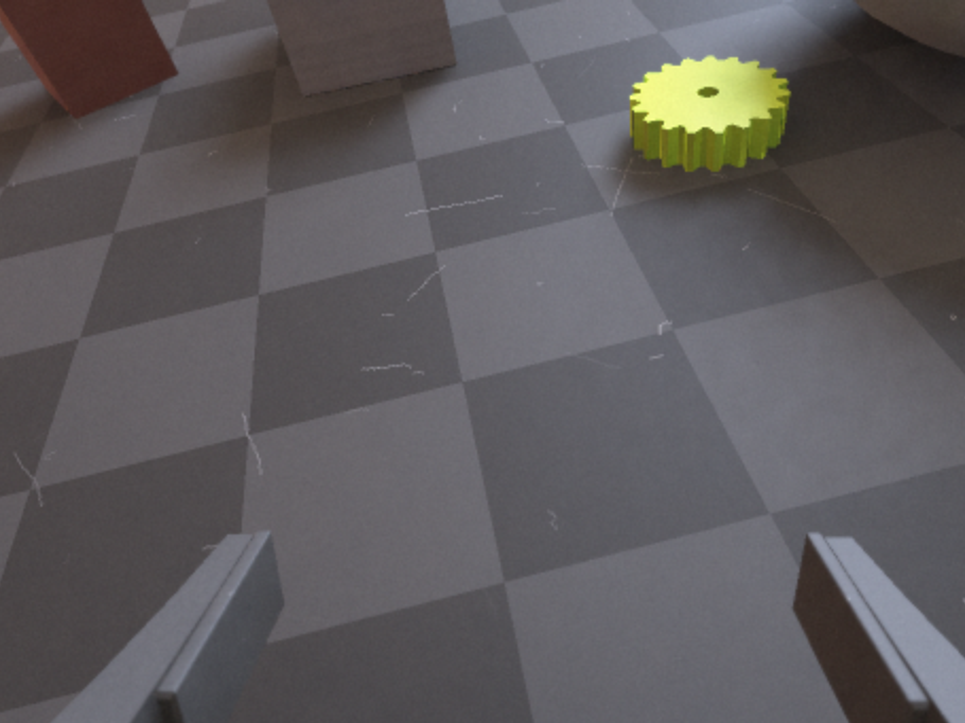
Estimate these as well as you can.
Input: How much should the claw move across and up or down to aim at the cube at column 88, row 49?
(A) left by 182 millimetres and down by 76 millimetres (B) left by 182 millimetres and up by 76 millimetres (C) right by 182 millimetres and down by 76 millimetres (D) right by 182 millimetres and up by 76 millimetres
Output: (B) left by 182 millimetres and up by 76 millimetres
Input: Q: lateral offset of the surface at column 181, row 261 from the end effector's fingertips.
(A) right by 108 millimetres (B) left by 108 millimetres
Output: (B) left by 108 millimetres
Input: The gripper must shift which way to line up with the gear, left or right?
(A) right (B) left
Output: (A) right
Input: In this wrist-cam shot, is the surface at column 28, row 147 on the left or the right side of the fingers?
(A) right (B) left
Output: (B) left
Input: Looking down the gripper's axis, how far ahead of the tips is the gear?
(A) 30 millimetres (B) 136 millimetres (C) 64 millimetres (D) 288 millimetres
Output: (B) 136 millimetres
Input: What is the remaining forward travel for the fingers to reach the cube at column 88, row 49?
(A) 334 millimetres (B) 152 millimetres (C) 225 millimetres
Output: (C) 225 millimetres
